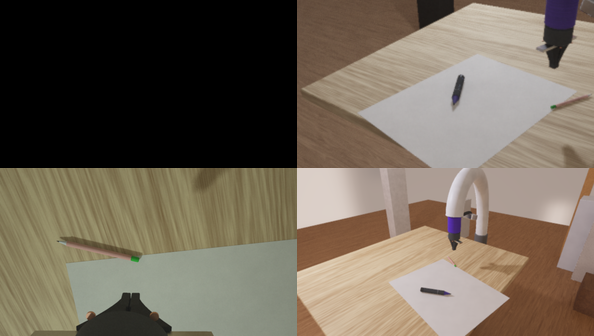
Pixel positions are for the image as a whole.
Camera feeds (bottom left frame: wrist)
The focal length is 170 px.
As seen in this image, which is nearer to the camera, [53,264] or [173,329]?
[53,264]

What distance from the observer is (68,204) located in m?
0.223

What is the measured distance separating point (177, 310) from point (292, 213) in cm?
21.2

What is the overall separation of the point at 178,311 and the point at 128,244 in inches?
5.17

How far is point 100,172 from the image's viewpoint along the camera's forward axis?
21.6 cm

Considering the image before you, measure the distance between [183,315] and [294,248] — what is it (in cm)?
19.0

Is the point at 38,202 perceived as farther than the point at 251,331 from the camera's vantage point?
No

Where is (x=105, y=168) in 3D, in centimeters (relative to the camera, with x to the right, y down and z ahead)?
(-5.3, -10.5, 21.5)

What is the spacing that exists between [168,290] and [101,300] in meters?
0.101

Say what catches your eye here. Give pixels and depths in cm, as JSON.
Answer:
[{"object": "pen", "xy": [100, 251], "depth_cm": 23.2}]

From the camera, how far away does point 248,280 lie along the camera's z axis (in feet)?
0.848

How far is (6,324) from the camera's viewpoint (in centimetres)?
26.2

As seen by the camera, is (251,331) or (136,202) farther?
(251,331)

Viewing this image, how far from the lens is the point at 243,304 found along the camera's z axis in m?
0.268

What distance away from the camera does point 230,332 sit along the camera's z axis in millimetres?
280

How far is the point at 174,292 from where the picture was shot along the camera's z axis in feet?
0.850

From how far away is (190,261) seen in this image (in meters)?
0.248

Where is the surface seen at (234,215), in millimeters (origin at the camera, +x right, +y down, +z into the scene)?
(118, -50, 235)
